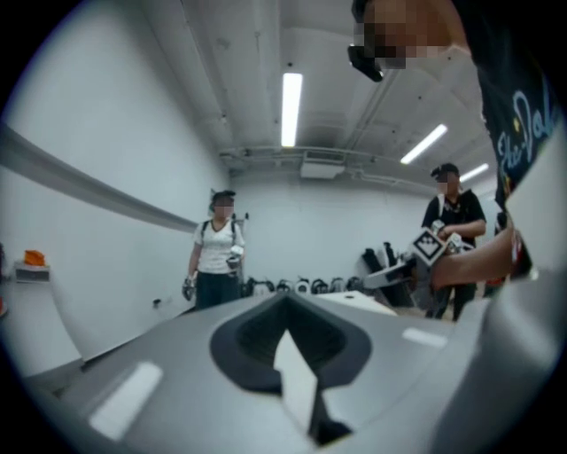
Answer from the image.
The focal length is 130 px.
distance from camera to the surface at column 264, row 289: 2229 millimetres
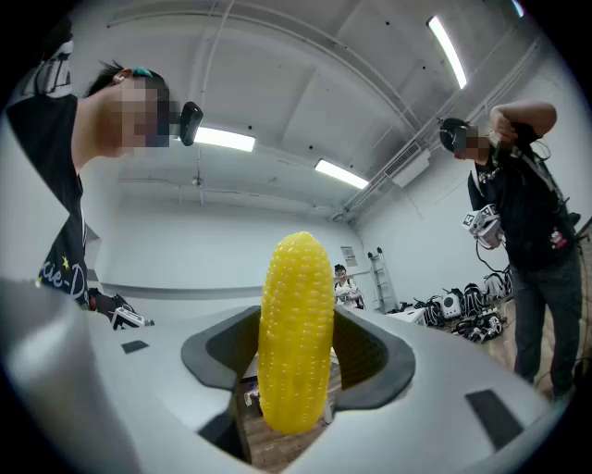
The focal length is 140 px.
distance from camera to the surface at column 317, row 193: 3191 millimetres
